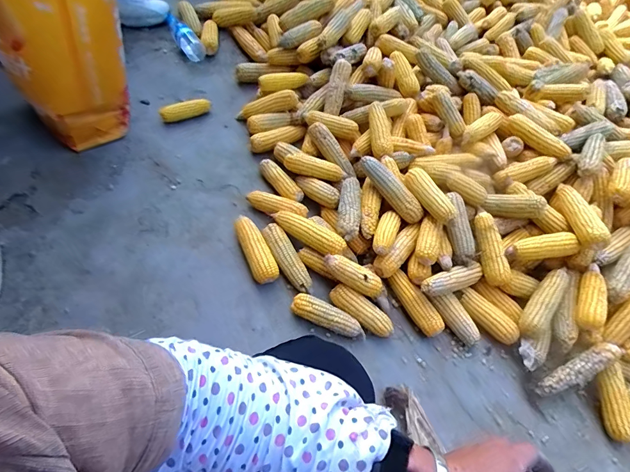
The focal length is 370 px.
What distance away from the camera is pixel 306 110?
1.06 m

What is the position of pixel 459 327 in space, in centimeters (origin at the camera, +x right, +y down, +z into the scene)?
(32.6, 20.7, 84.0)

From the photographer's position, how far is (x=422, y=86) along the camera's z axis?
1190mm

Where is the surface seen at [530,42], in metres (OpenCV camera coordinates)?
(0.769, -0.691, 1.328)

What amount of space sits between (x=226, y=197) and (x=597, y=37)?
1.50m

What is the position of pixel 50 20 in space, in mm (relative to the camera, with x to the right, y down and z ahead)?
(-560, -457, 789)

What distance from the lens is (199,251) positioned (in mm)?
846

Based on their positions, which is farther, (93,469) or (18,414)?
(93,469)

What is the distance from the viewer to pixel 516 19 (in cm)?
145.4

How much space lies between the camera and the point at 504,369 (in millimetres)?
847

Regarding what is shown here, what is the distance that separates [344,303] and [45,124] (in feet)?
2.81

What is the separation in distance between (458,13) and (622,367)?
1344 mm

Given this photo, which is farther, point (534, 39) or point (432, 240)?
point (534, 39)

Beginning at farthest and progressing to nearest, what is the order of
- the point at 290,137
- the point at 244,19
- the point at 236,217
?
the point at 244,19 > the point at 290,137 > the point at 236,217

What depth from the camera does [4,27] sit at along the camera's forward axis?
2.559 feet

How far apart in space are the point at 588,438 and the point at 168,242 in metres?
1.02

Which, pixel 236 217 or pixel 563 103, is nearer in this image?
pixel 236 217

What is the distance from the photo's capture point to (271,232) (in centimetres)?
87.5

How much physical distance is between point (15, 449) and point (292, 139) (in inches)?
38.34

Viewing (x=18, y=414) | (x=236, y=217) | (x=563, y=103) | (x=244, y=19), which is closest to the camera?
(x=18, y=414)

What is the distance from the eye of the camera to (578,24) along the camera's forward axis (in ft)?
4.68

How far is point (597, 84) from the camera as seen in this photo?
4.049 ft

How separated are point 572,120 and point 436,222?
1.898 feet
